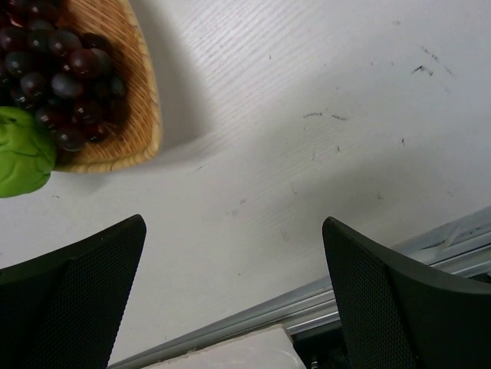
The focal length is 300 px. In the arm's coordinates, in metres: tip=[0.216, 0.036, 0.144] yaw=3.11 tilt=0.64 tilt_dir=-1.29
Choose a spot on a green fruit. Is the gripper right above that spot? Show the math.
Green fruit: pixel (28, 150)
Where the gripper would land: (271, 167)
Offset right in the picture ≈ -0.182 m
Offset up in the picture ≈ 0.020 m
Picture right, in the arm's axes = (cos(yaw), sin(yaw)) = (cos(3.11), sin(3.11)) = (-1.000, 0.032)
Picture up, in the arm's axes = (-sin(yaw), cos(yaw)) = (-0.032, -1.000)
Move = offset right · picture right + offset up · picture up = -0.182 · (-1.000, 0.032) + 0.020 · (-0.032, -1.000) = (0.181, -0.026) m
New position = tip + move = (0.216, 0.036) + (0.181, -0.026) = (0.397, 0.010) m
Length of the move = √(0.181² + (-0.026)²) = 0.183 m
Lined up (within 0.02 m)? 0.183 ≥ 0.02, so no
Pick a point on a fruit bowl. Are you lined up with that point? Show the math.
Fruit bowl: pixel (111, 18)
Where the gripper would land: (271, 167)
Offset right in the picture ≈ -0.133 m
Offset up in the picture ≈ 0.122 m
Picture right, in the arm's axes = (cos(yaw), sin(yaw)) = (cos(3.11), sin(3.11)) = (-1.000, 0.032)
Picture up, in the arm's axes = (-sin(yaw), cos(yaw)) = (-0.032, -1.000)
Move = offset right · picture right + offset up · picture up = -0.133 · (-1.000, 0.032) + 0.122 · (-0.032, -1.000) = (0.129, -0.126) m
New position = tip + move = (0.216, 0.036) + (0.129, -0.126) = (0.345, -0.090) m
Length of the move = √(0.129² + (-0.126)²) = 0.180 m
Lined up (within 0.02 m)? 0.180 ≥ 0.02, so no
